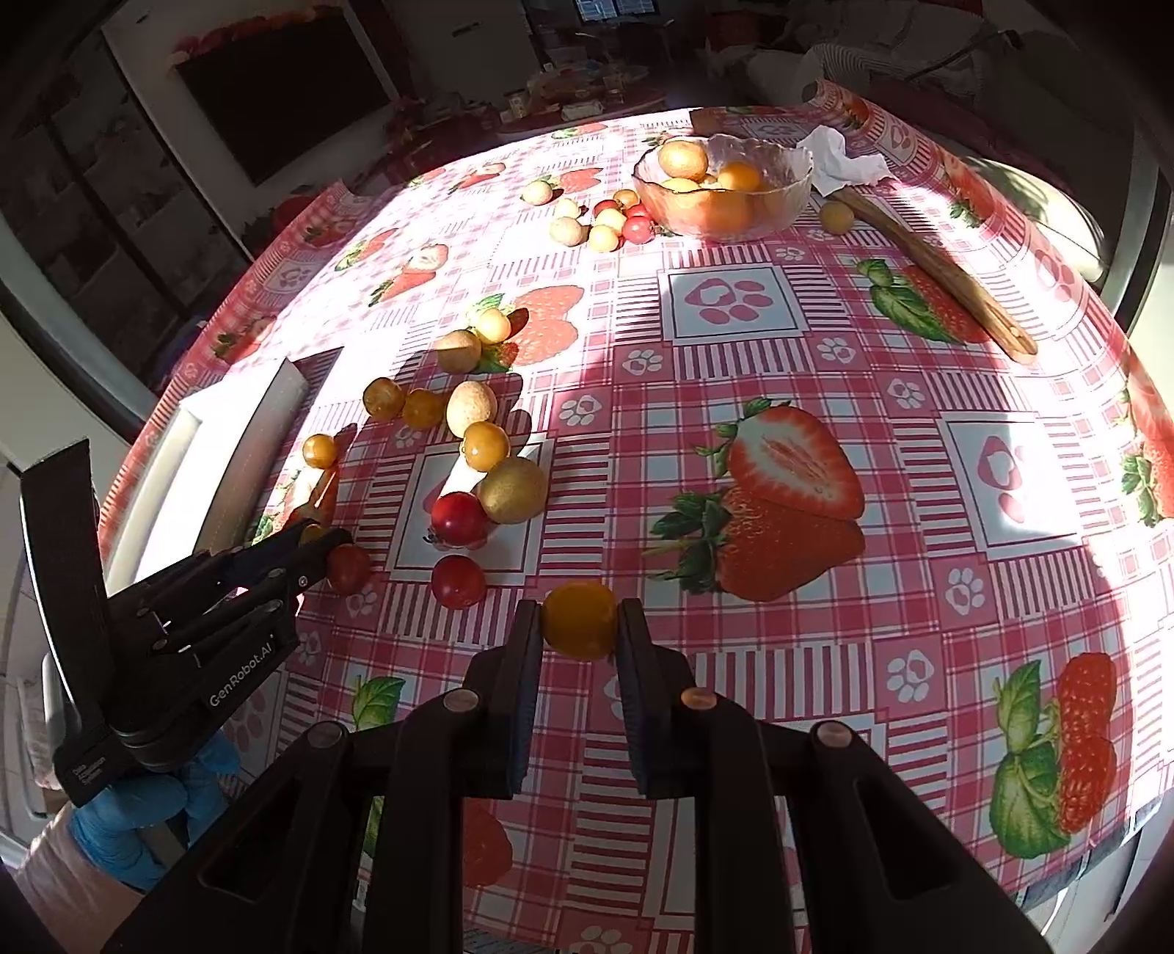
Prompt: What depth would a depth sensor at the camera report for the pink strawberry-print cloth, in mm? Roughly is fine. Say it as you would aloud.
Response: one hundred twenty-two millimetres

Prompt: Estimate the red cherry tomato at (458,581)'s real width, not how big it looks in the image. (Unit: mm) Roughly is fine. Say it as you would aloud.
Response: twenty-one millimetres

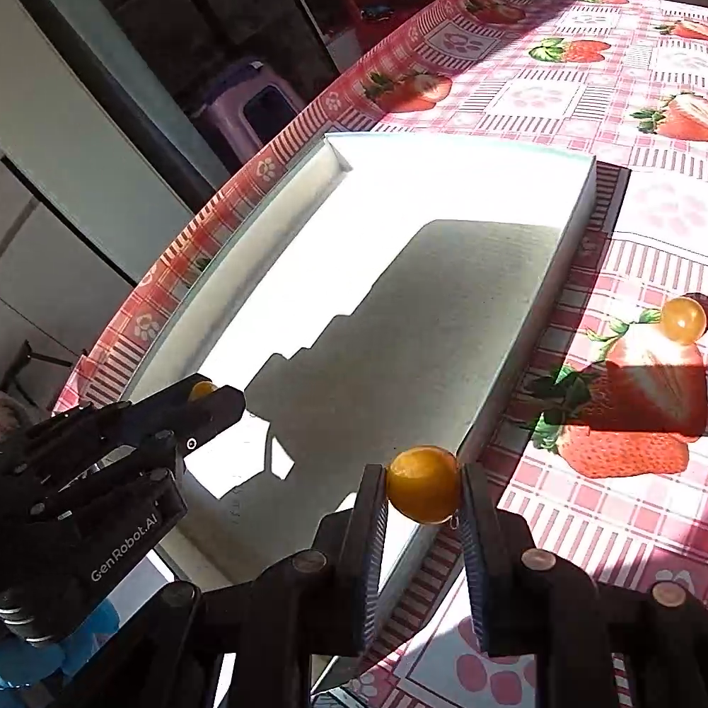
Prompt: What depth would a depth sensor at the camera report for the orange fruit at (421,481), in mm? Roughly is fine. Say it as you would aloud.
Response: one hundred twelve millimetres

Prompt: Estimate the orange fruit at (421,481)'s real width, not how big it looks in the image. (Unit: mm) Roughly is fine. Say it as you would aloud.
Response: twenty millimetres

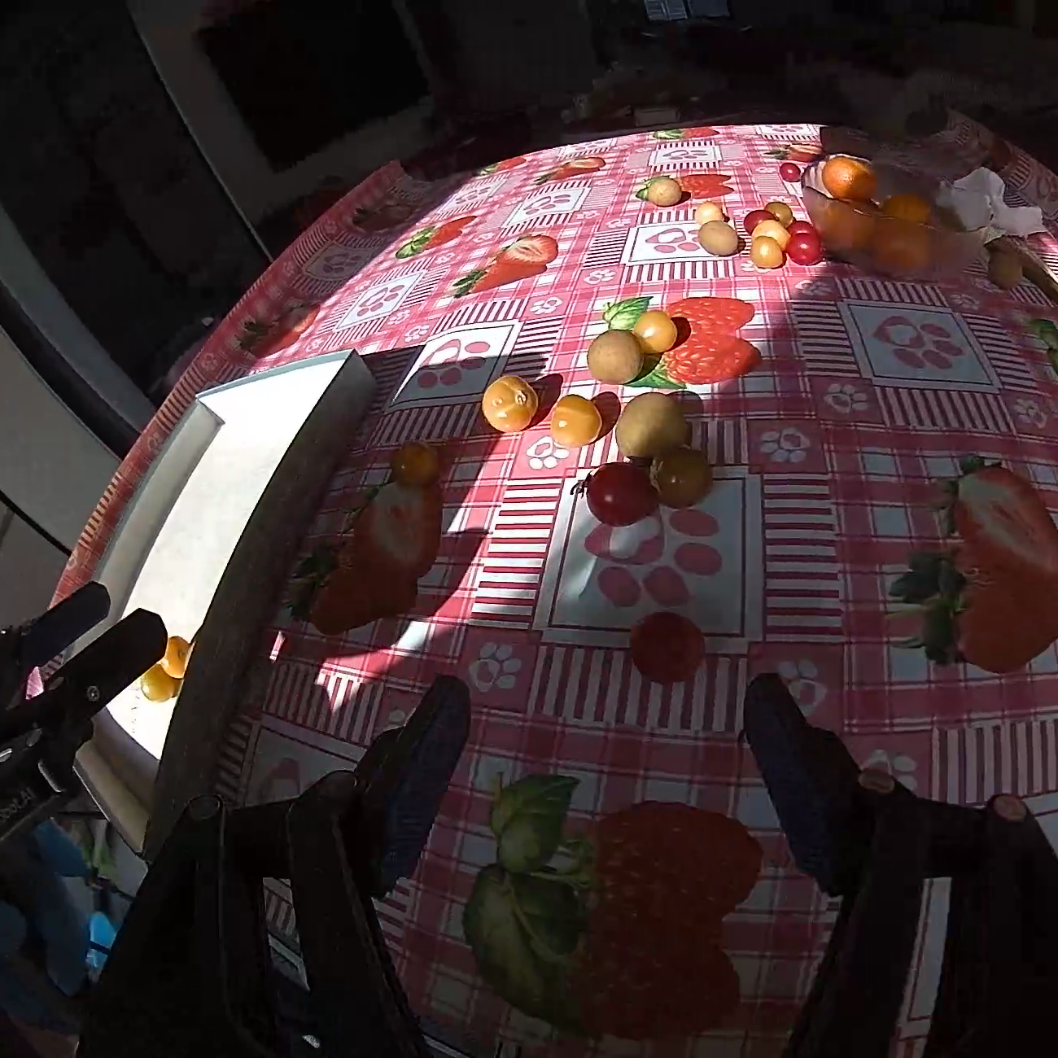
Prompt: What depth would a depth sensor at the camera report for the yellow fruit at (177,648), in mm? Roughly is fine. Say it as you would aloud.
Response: one hundred eighty-three millimetres

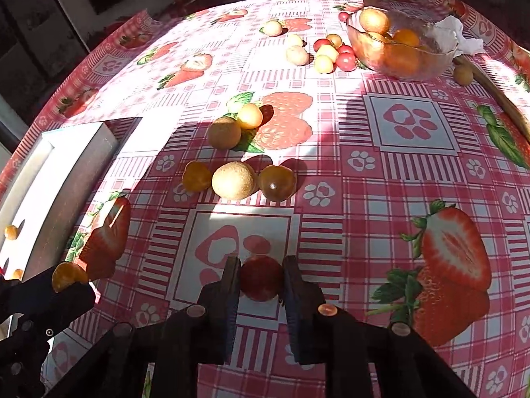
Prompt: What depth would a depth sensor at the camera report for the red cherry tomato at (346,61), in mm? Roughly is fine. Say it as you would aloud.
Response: two hundred two millimetres

